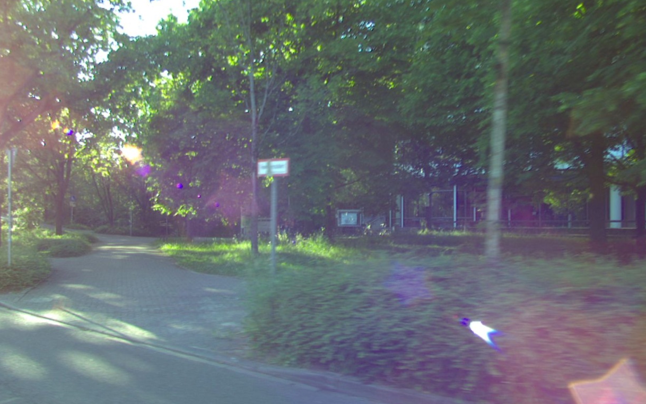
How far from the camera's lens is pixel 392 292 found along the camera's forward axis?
5323 mm

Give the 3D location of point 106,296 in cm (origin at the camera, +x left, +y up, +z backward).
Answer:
(424, -180, -990)

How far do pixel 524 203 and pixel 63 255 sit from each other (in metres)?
17.7

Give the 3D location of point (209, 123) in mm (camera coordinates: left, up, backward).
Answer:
(4373, 2943, -20089)

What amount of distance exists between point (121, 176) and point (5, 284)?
28.3 metres

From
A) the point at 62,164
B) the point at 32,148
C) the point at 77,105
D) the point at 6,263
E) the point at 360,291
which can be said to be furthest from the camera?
the point at 62,164

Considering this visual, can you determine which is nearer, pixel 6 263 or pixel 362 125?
pixel 6 263

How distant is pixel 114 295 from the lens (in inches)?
399

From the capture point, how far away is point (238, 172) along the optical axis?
18.9m

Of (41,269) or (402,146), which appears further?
(402,146)

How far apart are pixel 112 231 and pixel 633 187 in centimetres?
3541

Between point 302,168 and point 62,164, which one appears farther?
point 62,164

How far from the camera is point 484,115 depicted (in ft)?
51.3

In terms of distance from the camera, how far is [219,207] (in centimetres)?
1993

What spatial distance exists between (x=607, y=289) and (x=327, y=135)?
16.7 metres

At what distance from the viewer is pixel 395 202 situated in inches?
838

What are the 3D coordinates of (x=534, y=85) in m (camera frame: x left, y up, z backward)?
(-4.01, 2.18, -10.89)

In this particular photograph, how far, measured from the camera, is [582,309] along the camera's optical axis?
4.47m

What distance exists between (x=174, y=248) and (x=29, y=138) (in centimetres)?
840

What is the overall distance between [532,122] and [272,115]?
1130cm

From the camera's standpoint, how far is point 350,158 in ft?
69.7

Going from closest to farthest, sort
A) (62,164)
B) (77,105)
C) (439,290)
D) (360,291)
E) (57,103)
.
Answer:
(439,290), (360,291), (57,103), (77,105), (62,164)

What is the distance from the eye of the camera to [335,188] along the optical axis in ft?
64.5
